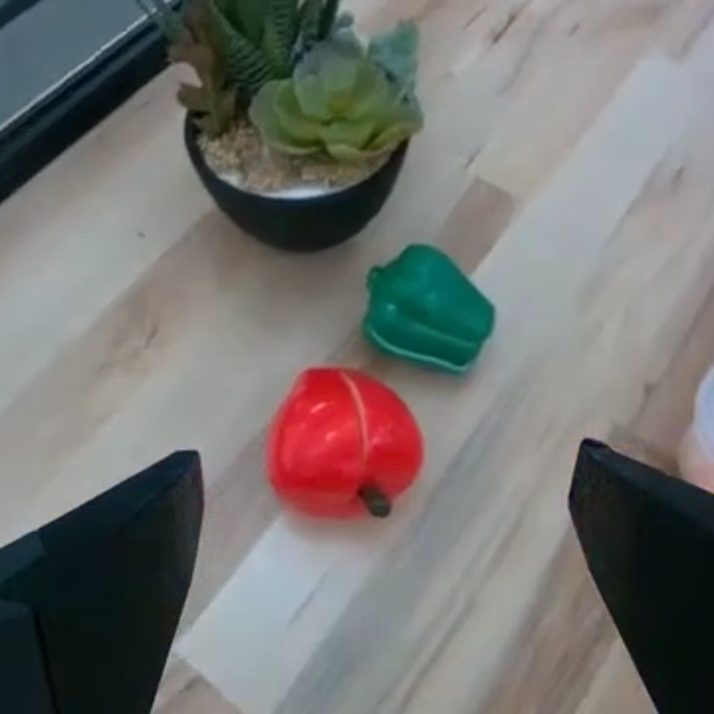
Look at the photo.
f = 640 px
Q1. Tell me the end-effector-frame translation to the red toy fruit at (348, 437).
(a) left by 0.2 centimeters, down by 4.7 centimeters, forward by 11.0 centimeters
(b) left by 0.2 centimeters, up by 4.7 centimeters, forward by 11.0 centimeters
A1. a

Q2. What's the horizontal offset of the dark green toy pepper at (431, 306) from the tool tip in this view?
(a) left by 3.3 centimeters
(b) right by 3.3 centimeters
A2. b

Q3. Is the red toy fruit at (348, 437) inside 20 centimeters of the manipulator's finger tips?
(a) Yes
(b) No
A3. a

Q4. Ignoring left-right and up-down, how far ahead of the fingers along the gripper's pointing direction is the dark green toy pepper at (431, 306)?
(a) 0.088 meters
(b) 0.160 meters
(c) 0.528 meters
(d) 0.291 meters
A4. b

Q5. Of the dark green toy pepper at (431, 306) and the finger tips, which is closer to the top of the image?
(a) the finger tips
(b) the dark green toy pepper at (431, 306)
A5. b

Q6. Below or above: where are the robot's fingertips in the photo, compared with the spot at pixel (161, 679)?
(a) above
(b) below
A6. a

